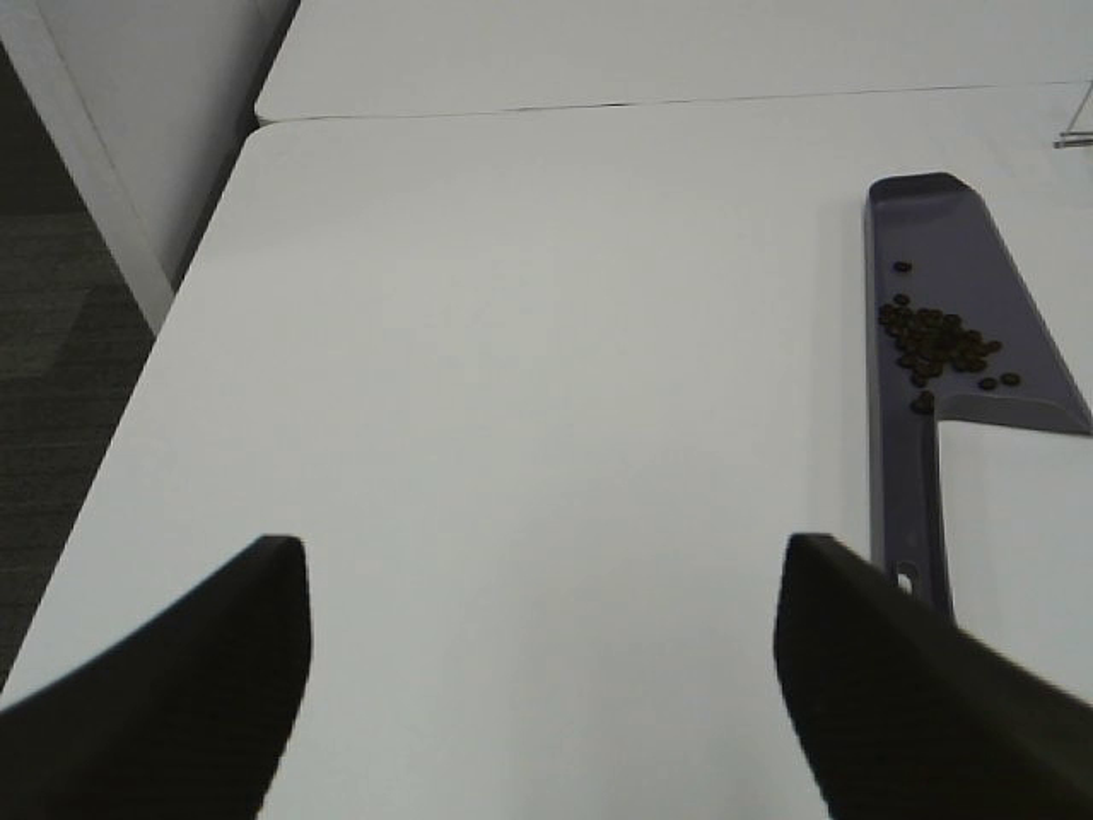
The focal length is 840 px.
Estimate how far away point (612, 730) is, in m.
0.365
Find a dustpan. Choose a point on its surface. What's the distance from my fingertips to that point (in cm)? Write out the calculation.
Where the fingertips would meet: at (542, 594), depth ≈ 12.1 cm
Dustpan: at (938, 275), depth ≈ 53.7 cm
Forward = object depth - fingertip depth = 53.7 - 12.1 = 41.6 cm
Right of the fingertips ≈ 25.0 cm
Down from the fingertips ≈ -9.3 cm
Distance = √(forward² + right² + down²) = √(41.6² + 25.0² + (-9.3)²) = 49.4 cm
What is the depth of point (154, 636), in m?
0.088
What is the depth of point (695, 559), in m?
0.415
